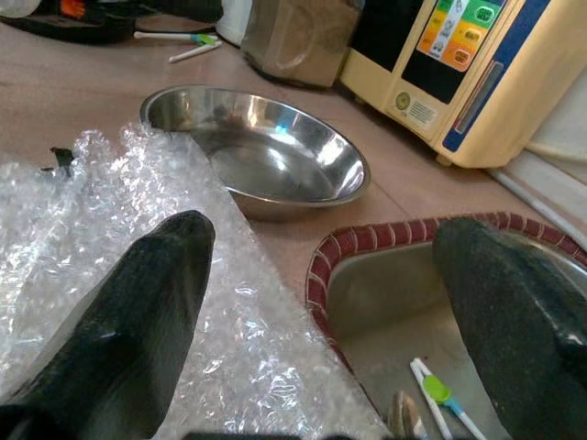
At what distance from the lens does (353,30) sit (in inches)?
17.65

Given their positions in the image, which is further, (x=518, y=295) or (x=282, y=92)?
(x=282, y=92)

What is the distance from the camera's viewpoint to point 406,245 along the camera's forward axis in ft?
0.935

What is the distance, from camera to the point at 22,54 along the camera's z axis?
32.0 cm

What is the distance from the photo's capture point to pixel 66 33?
1.165 feet

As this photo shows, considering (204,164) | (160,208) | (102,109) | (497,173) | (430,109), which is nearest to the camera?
(160,208)

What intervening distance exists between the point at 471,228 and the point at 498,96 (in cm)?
30.7

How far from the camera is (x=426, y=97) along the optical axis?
38.3 centimetres

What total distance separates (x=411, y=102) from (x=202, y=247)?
0.369 m

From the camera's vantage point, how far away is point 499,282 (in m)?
0.072

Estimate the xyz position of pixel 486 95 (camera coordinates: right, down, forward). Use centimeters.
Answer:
(18.1, -11.0, 33.9)

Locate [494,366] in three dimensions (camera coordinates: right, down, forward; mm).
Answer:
(41, 31, 73)

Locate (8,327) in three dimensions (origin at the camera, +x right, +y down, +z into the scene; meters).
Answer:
(-0.082, 0.033, 0.106)

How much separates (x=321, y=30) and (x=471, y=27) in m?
0.164

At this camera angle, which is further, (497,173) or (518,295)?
(497,173)

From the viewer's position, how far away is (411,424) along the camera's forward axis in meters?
0.312

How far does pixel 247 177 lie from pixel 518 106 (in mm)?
272

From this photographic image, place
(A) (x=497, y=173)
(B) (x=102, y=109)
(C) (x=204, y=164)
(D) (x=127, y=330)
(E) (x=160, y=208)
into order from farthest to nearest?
(A) (x=497, y=173), (B) (x=102, y=109), (C) (x=204, y=164), (E) (x=160, y=208), (D) (x=127, y=330)

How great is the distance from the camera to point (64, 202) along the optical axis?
0.476ft

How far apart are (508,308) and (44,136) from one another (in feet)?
0.893

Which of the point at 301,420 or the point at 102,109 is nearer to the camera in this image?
the point at 301,420

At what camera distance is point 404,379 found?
0.353m

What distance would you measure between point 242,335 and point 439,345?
1.094ft
